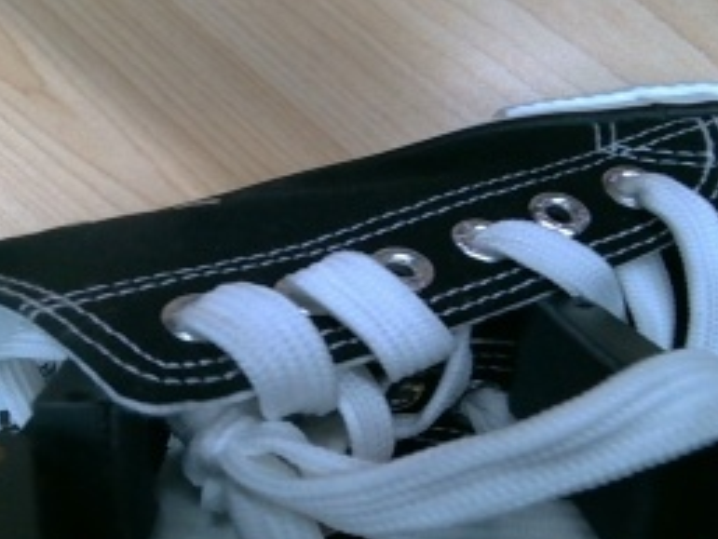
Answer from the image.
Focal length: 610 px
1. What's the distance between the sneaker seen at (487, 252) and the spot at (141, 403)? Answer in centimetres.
5.3 centimeters.
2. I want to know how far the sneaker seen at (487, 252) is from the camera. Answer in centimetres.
9.1 centimeters.
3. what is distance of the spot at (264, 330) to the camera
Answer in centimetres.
7.7 centimeters.
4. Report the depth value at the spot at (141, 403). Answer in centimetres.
7.1 centimeters.
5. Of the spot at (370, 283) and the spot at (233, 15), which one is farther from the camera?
The spot at (233, 15).
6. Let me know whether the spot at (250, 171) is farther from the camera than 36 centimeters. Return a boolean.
False
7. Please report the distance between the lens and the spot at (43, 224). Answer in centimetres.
14.5 centimeters.
